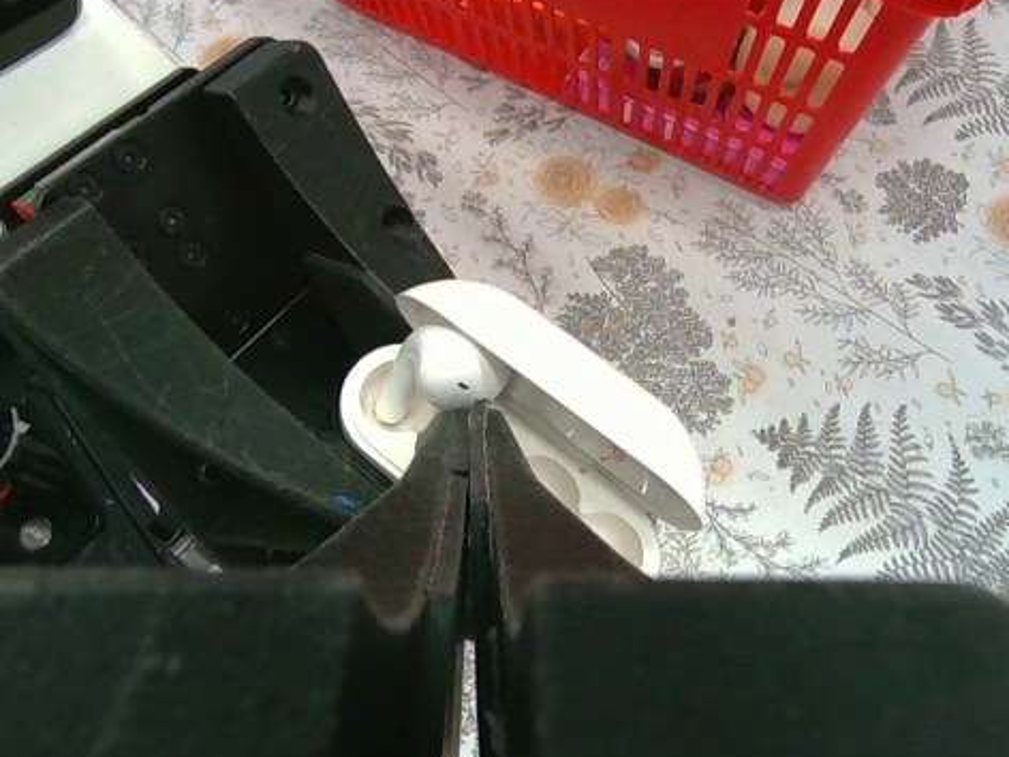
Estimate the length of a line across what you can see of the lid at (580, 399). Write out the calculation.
Real size ≈ 6.0 cm
Endpoints: (429, 283), (704, 496)
Size in the image = √((704 − 429)² + (496 − 283)²) = 348 px
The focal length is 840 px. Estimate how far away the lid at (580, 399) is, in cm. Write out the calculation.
Depth = focal length × real size ÷ size in the image = 840 × 6.0 ÷ 348 = 14.5 cm
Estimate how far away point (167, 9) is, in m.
0.668
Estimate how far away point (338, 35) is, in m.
0.640
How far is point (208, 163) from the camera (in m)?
0.168
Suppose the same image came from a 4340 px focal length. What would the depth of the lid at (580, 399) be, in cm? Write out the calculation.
Depth = focal length × real size ÷ size in the image = 4340 × 6.0 ÷ 348 = 74.8 cm
